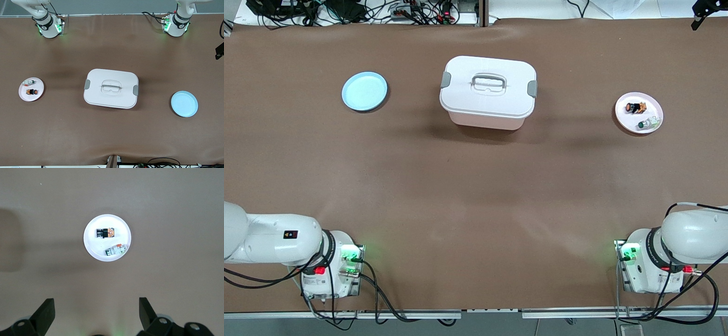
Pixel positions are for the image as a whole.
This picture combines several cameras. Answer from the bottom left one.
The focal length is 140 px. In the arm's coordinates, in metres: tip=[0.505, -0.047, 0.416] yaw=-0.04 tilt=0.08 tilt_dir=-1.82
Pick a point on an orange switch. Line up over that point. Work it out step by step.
Orange switch: pixel (105, 233)
Spot straight below the gripper: (104, 243)
Gap right in the image ≈ 0.005 m
Gap up in the image ≈ 0.042 m
Image right, in the arm's axes = (cos(yaw), sin(yaw)) = (cos(-0.04), sin(-0.04)) = (0.999, -0.040)
Image up, in the arm's axes = (-sin(yaw), cos(yaw)) = (0.040, 0.999)
Move = gap right * image right + gap up * image up = 0.005 * (0.999, -0.040) + 0.042 * (0.040, 0.999) = (0.007, 0.042) m
Target = tip + move = (0.505, -0.047) + (0.007, 0.042) = (0.512, -0.005) m
Distance to move = sqrt(0.007^2 + 0.042^2) = 0.043 m
Lined up to begin with (within 0.02 m)? 0.043 >= 0.02, so no
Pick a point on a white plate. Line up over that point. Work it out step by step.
White plate: pixel (92, 246)
Spot straight below the gripper: (104, 243)
Gap right in the image ≈ -0.047 m
Gap up in the image ≈ -0.012 m
Image right, in the arm's axes = (cos(yaw), sin(yaw)) = (cos(-0.04), sin(-0.04)) = (0.999, -0.040)
Image up, in the arm's axes = (-sin(yaw), cos(yaw)) = (0.040, 0.999)
Move = gap right * image right + gap up * image up = -0.047 * (0.999, -0.040) + (-0.012) * (0.040, 0.999) = (-0.047, -0.010) m
Target = tip + move = (0.505, -0.047) + (-0.047, -0.010) = (0.458, -0.057) m
Distance to move = sqrt((-0.047)^2 + (-0.010)^2) = 0.048 m
Lined up to begin with (within 0.02 m)? 0.048 >= 0.02, so no
